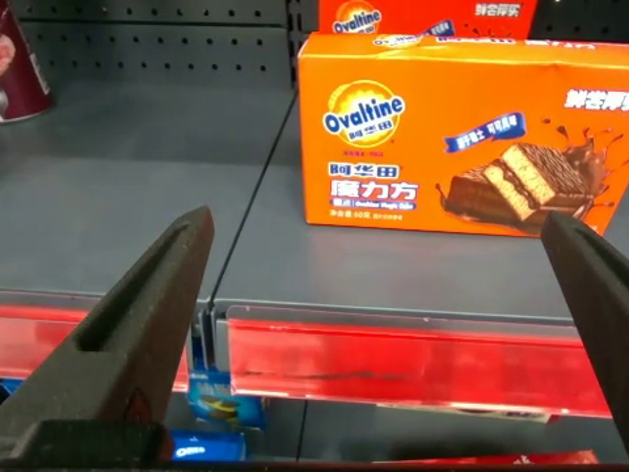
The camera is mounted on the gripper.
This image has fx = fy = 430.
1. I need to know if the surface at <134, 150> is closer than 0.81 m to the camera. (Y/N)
Y
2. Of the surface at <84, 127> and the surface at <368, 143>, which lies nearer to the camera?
the surface at <368, 143>
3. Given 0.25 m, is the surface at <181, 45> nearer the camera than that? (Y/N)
N
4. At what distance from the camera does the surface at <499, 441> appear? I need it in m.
0.579 m
